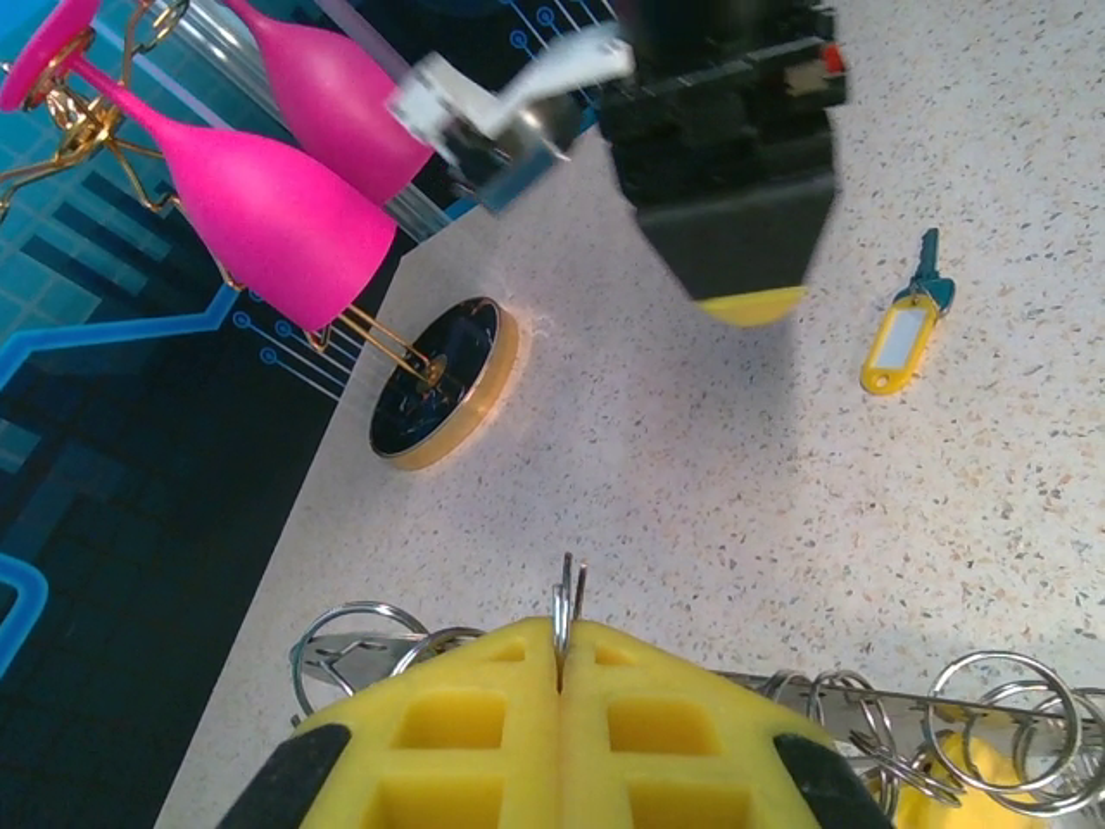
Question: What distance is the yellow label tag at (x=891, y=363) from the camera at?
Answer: 11.0 in

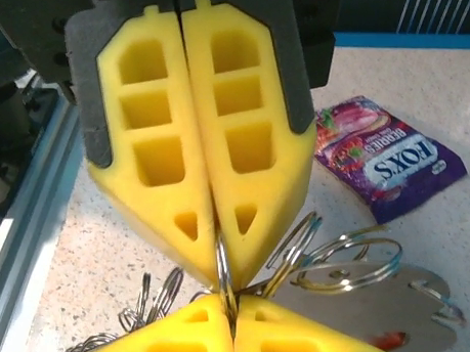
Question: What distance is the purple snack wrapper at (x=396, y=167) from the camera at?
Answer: 15.7 in

